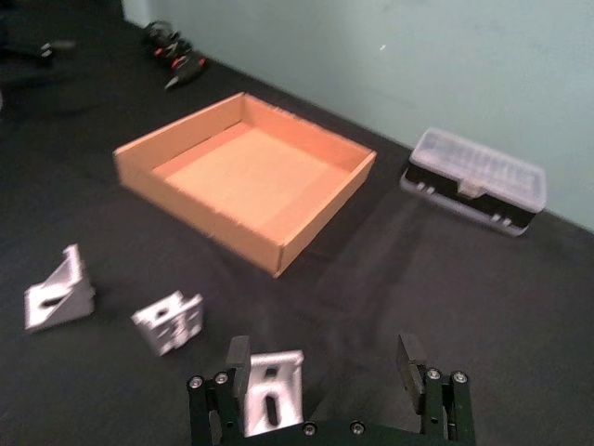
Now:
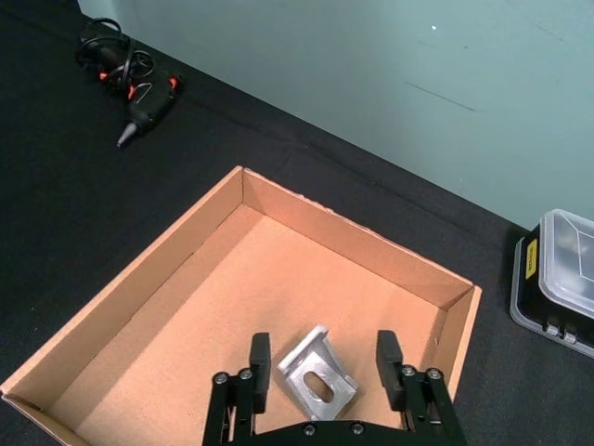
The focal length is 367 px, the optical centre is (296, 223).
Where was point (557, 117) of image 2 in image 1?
[469, 109]
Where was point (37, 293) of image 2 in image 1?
[119, 144]
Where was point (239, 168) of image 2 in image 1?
[241, 93]
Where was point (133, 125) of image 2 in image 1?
[175, 78]
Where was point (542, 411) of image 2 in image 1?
[408, 224]
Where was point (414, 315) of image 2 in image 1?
[339, 178]
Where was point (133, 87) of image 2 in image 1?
[177, 59]
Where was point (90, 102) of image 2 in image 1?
[147, 69]
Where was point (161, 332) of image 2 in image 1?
[188, 165]
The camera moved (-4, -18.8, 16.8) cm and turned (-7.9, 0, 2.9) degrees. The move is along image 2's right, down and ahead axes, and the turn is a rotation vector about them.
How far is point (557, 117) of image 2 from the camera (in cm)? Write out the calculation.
In image 1: (469, 109)
Lens distortion: small
With the camera's turn undone = (469, 109) rotated by (7.9, 0, -2.9) degrees = (471, 41)
Disparity in x = 471 - 557 = -86 px
Pixels from centre = 471 - 296 = 175 px
Depth = (focal length × move right - pixels from centre × move ahead) / disparity = (367 × (-4) - 175 × 16.8) / (-86) = (-1468 - 2940) / (-86) = -4408 / (-86) = 51.3 cm
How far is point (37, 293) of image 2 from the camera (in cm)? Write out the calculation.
In image 1: (119, 144)
Lens distortion: small
With the camera's turn undone = (119, 144) rotated by (7.9, 0, -2.9) degrees = (107, 99)
Disparity in y = 99 - 293 = -194 px
Pixels from centre = 99 - 223 = -124 px
Depth = (focal length × move down - pixels from centre × move ahead) / disparity = (367 × (-18.8) - (-124) × 16.8) / (-194) = (-6899.6 - (-2083.2)) / (-194) = -4816.4 / (-194) = 24.8 cm
